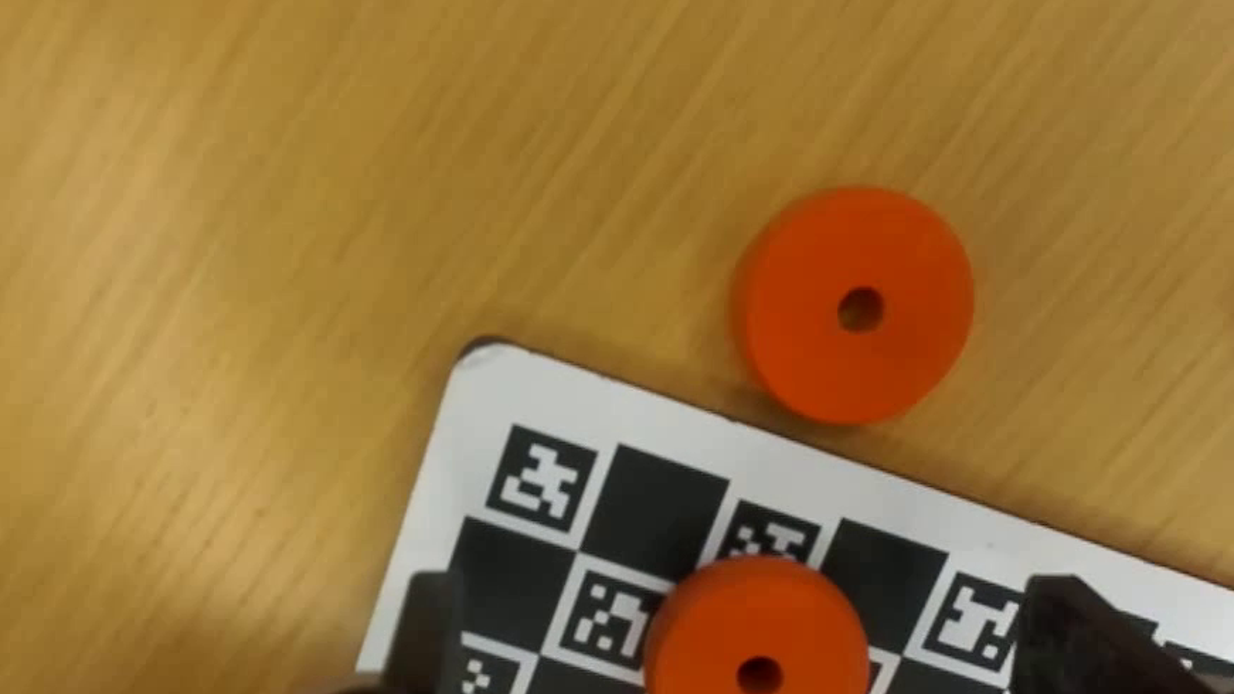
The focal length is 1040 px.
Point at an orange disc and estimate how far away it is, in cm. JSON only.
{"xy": [855, 271], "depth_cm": 15.9}
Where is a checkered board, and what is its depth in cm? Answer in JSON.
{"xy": [595, 486], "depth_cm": 17.3}
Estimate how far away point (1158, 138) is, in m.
0.162
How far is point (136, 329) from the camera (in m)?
0.172
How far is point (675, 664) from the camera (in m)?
0.171
